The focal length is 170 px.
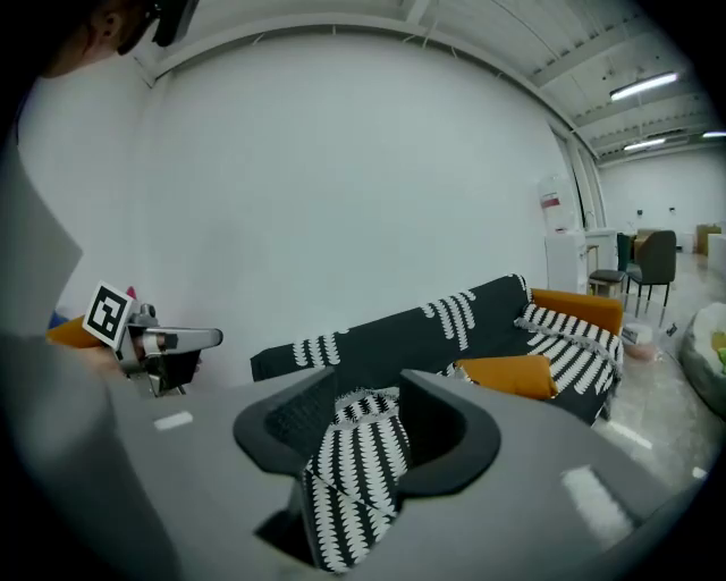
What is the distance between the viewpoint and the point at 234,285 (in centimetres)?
62.6

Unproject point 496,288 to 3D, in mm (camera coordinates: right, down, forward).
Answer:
(753, 5, 848)

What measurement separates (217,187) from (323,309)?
0.751 m

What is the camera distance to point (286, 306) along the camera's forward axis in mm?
681

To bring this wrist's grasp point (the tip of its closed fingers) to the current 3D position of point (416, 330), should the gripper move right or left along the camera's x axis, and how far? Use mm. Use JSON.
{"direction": "right", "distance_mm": 236}

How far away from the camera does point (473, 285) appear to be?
2.849ft

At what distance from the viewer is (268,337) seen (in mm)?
672

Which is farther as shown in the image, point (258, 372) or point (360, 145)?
point (360, 145)

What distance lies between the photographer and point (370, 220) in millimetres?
724

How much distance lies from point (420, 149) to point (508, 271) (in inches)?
36.37

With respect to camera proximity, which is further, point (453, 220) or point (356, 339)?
point (453, 220)

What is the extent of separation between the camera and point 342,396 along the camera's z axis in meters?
0.642

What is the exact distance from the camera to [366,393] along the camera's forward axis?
2.119ft

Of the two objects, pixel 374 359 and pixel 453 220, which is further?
pixel 453 220

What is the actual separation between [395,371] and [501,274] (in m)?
0.889

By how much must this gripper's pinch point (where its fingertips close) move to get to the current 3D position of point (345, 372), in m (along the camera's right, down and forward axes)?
(-0.076, 0.296, 0.553)

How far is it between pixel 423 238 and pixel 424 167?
1.284ft

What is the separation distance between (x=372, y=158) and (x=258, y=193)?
545 mm

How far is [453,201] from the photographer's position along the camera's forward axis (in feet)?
2.635

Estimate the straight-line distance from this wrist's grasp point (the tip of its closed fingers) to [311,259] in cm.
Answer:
64.4

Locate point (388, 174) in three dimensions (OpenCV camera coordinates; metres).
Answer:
(0.109, -0.540, 0.721)

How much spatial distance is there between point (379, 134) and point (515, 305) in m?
1.220

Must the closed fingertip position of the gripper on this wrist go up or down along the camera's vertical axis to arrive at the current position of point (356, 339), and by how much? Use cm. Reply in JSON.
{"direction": "down", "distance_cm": 16.3}

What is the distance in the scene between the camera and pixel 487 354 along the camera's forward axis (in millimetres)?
725

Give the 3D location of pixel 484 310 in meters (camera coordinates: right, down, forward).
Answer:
(0.632, 0.118, 0.797)
